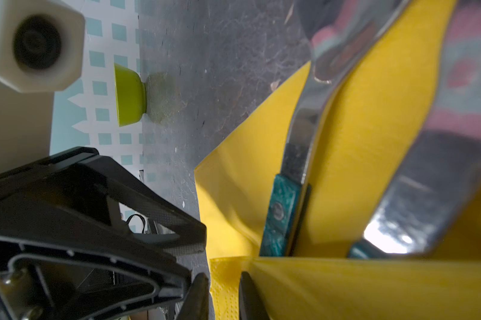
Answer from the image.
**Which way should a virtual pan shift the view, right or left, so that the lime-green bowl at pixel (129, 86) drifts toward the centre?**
left

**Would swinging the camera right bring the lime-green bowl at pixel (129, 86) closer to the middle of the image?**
no

